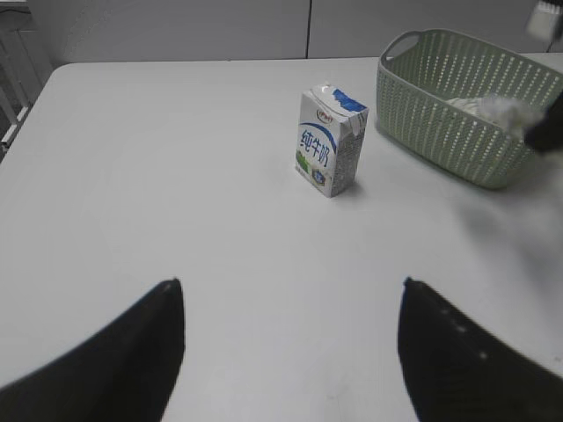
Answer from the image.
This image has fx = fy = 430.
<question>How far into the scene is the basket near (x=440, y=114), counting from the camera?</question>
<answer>Roughly 47.8 cm.</answer>
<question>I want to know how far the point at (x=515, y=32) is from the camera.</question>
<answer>Close to 74.0 cm.</answer>
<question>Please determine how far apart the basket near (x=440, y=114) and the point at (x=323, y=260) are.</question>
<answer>Around 20.9 cm.</answer>
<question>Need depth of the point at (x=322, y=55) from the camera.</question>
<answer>Approximately 72.5 cm.</answer>
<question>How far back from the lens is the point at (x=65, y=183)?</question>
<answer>The camera is 49.4 cm from the point at (x=65, y=183).</answer>
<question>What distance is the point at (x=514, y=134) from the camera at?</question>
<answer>Close to 42.2 cm.</answer>
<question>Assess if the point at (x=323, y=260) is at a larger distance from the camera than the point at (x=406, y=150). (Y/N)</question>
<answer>N</answer>
